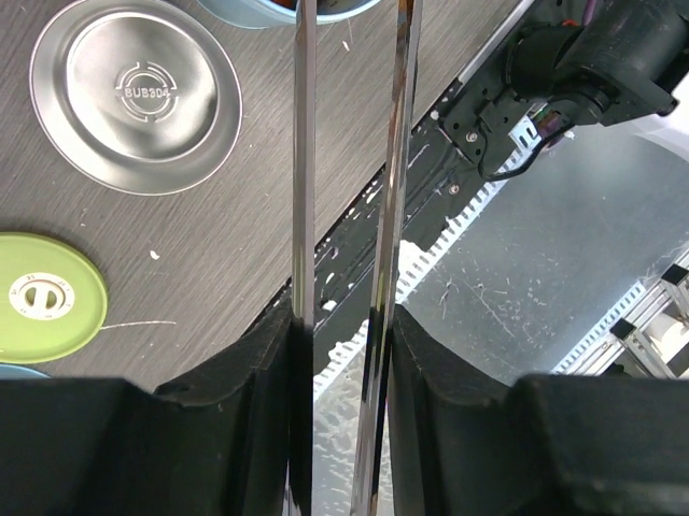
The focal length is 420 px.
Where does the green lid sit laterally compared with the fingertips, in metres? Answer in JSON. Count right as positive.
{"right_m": -0.228}
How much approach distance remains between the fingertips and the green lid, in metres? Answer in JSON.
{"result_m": 0.105}
